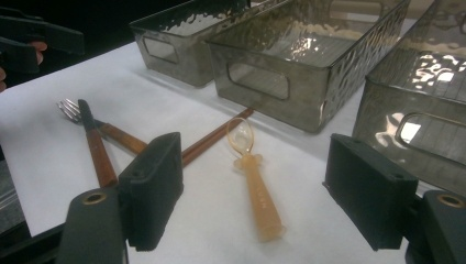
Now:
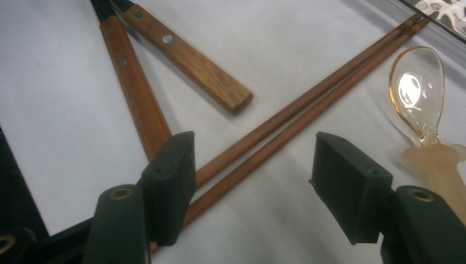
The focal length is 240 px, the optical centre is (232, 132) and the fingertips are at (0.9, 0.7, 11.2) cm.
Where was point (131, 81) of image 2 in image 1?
[98, 154]
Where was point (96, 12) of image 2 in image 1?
[85, 129]
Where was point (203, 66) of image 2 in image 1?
[137, 143]
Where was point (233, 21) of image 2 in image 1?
[158, 124]
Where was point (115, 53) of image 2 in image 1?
[91, 143]
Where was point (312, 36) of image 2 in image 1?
[197, 125]
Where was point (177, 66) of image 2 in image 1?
[124, 145]
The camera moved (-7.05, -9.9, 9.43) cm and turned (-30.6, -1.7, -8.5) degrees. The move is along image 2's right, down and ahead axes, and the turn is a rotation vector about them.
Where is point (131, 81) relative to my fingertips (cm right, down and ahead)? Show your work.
Same point in image 1: (98, 154)
Lens distortion: small
With the camera's turn undone = (98, 154) rotated by (30.6, 1.7, 8.5) degrees = (100, -4)
Shift in y = -4 - 81 = -85 px
Pixels from centre = -4 - 132 = -136 px
Depth = (focal length * move down - pixels from centre * move ahead) / shift = (240 * (-9.9) - (-136) * 9.43) / (-85) = (-2376 - (-1282.48)) / (-85) = -1093.52 / (-85) = 12.9 cm
Right of the camera = (x - centre x) * depth / focal length = (131 - 232) * 12.9 / 240 = -5.4 cm
Down from the camera = (y - centre y) * depth / focal length = (81 - 132) * 12.9 / 240 = -2.7 cm
From the fingertips = (right, down, depth) - fingertips = (-5.4, -2.7, 12.9) - (0.9, 0.7, 11.2) = (-6.3, -3.4, 1.7) cm
Between the fingers? no
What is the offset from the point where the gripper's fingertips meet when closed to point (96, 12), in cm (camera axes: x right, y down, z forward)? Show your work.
Same point in image 1: (85, 129)
Lens distortion: small
With the camera's turn undone = (85, 129) rotated by (30.6, 1.7, 8.5) degrees = (80, -40)
Shift in y = -40 - 12 = -52 px
Pixels from centre = -40 - 132 = -172 px
Depth = (focal length * move down - pixels from centre * move ahead) / shift = (240 * (-9.9) - (-172) * 9.43) / (-52) = (-2376 - (-1621.96)) / (-52) = -754.04 / (-52) = 14.5 cm
Right of the camera ≈ -8.3 cm
Down from the camera ≈ -7.3 cm
From the fingertips = (right, down, depth) - fingertips = (-8.3, -7.3, 14.5) - (0.9, 0.7, 11.2) = (-9.2, -8.0, 3.3) cm
Between the fingers? no
